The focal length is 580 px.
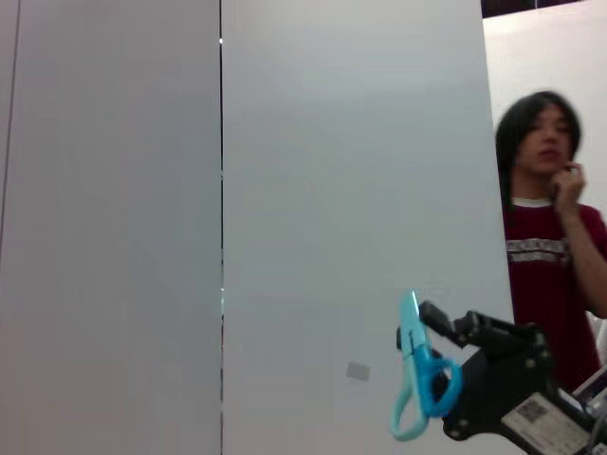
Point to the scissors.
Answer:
(413,380)

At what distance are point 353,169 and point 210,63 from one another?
30.0 centimetres

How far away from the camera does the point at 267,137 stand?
91.2 cm

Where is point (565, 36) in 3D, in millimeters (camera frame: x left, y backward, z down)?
(-1260, -2737, -910)

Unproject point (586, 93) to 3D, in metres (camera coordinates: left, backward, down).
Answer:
(-1.310, -2.640, -0.619)

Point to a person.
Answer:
(551, 237)

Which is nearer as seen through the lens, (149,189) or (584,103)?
(149,189)

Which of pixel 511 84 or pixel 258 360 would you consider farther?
pixel 511 84

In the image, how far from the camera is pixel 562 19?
9.066 feet

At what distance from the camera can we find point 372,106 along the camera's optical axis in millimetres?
883

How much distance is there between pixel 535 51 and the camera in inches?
108.67

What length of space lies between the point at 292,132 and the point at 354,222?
0.181m

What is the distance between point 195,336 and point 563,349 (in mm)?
764

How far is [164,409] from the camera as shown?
2.702ft

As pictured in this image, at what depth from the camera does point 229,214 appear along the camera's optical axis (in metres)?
0.889

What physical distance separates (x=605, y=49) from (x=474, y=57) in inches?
87.56

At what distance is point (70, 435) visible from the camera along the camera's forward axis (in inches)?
30.37

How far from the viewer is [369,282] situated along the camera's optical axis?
2.653ft

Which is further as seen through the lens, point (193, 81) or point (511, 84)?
point (511, 84)
